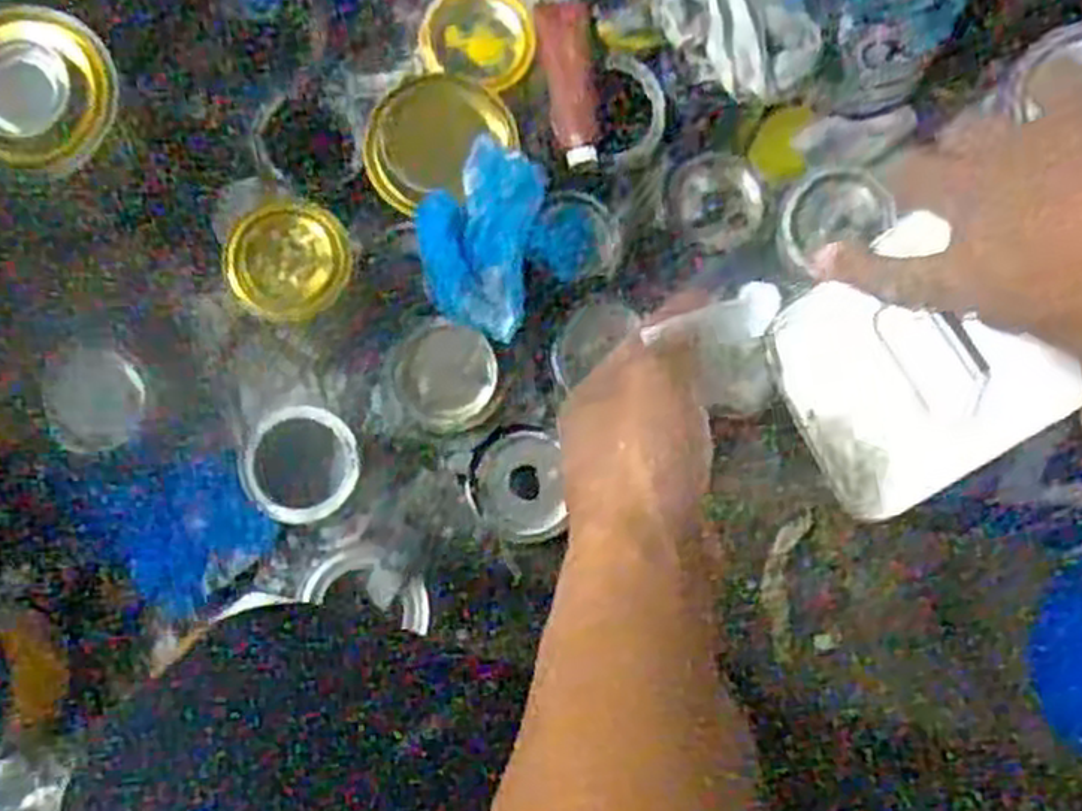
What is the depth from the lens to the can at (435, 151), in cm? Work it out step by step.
Opposite edges: (374, 192), (494, 94)
Real size across the line of sight ~ 9.9 cm
Size in the image = sqrt((494 - 374)**2 + (192 - 94)**2) = 155 px
Focal length ~ 1080 px
Depth = focal length * real size / size in the image = 1080 * 9.9 / 155 = 69.0 cm
